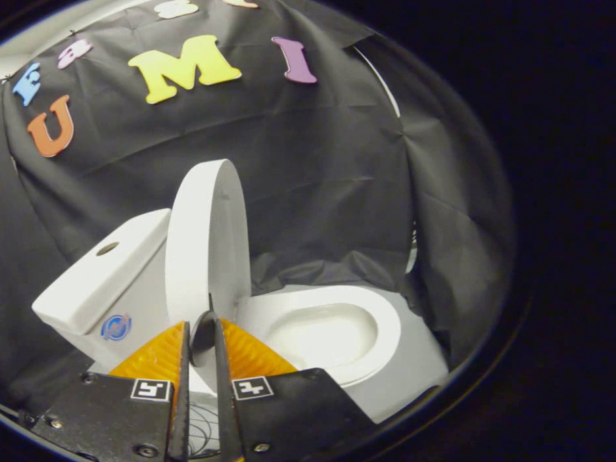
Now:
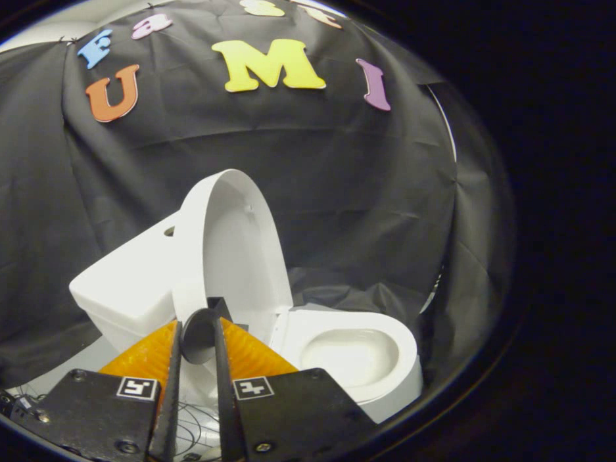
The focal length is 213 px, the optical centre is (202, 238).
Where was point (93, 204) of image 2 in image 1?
[60, 234]
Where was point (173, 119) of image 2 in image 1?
[108, 142]
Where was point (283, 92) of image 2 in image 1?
[202, 91]
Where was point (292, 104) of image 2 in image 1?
[213, 100]
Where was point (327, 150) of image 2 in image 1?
[259, 137]
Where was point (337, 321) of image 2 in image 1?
[295, 301]
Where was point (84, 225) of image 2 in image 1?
[58, 255]
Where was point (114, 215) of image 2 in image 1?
[81, 242]
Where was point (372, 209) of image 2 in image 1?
[322, 183]
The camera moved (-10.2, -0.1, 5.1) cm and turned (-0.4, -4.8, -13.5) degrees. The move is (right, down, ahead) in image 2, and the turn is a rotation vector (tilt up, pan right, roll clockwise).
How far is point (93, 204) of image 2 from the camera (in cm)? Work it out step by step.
Same point in image 1: (60, 234)
Lens distortion: too large to triangulate
Estimated depth ≈ 95.8 cm
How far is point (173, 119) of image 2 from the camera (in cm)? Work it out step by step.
Same point in image 1: (108, 142)
Lens distortion: too large to triangulate
Estimated depth ≈ 73.8 cm
